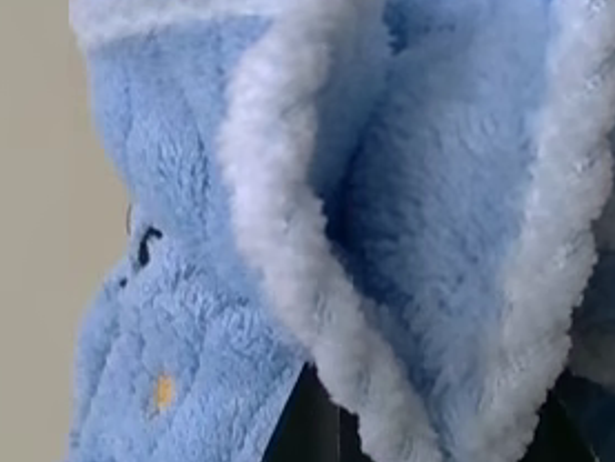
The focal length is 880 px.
* **the point at (49, 234) depth (from camera):** 10.9 inches.
* **larger camera distance the point at (394, 47) or the point at (158, 354):** The point at (158, 354).
* **sensor-to-point at (172, 21) distance:** 4.3 inches.
